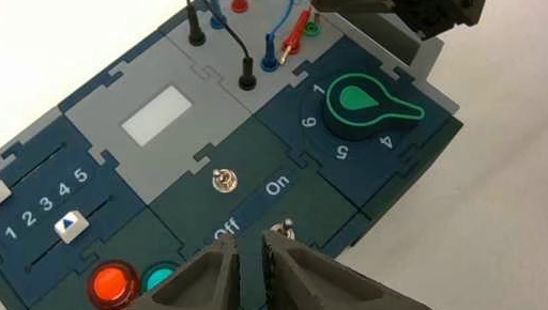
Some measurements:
Prompt: Please report how much more distance separates the camera from pixel column 122, row 37 than from pixel column 288, row 60. In cm, please. No need to be exact. Digits only.
Response: 8

Prompt: Depth ordering question: pixel column 101, row 294 in front of pixel column 179, row 154 relative to the camera? True or false?
Response: true

Prompt: How far back from the lens is pixel column 229, row 191 (cm)? No need to be exact. Digits only.
Response: 31

Prompt: How far back from the lens is pixel column 407, row 120 (cm)? No need to be exact. Digits only.
Response: 32

Prompt: Find the real distance, not the image one, between pixel column 288, row 60 and pixel column 407, row 120. In cm, please. No need to be exact. Digits only.
Response: 10

Prompt: Tell me how far it is between pixel column 179, row 154 and pixel column 101, row 294. In cm, please. No need to be exact. Digits only.
Response: 11

Prompt: Depth reading at pixel column 24, row 198 (cm)? No need to be exact. Digits only.
Response: 30

Prompt: Tell me how far it is between pixel column 24, row 198 and pixel column 122, row 37. In cm, please. No need to be exact. Digits only.
Response: 20

